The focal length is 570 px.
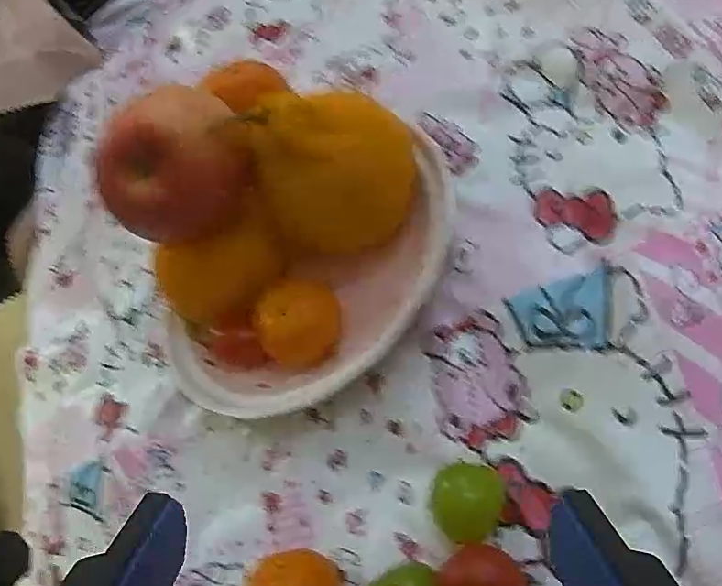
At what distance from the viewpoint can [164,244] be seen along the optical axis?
0.305 m

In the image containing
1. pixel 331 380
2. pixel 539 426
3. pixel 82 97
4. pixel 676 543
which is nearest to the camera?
pixel 676 543

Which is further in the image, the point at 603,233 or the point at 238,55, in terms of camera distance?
the point at 238,55

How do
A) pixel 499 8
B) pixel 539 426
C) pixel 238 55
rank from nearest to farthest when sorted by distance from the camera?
pixel 539 426, pixel 499 8, pixel 238 55

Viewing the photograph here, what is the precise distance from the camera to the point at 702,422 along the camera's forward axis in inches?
7.22

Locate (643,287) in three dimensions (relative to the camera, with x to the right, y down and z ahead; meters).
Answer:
(0.120, -0.004, 0.219)

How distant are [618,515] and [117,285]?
38.8cm

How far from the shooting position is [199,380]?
31.1 centimetres

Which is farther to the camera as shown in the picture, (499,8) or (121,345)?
(121,345)

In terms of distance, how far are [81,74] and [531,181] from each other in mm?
614

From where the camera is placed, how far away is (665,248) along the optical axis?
0.220m

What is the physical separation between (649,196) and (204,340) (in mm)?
262

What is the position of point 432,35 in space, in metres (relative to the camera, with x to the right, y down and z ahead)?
(0.049, -0.180, 0.361)

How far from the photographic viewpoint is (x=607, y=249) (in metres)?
0.238

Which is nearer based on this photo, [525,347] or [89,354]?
[525,347]

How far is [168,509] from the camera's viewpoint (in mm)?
104

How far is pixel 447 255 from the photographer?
0.282m

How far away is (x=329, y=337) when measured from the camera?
282mm

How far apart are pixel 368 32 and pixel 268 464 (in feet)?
1.034

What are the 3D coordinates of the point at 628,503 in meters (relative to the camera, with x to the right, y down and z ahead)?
(0.102, 0.078, 0.187)

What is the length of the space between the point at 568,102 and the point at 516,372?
0.154 metres

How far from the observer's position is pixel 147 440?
0.329 metres

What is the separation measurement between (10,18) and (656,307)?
2.650 feet
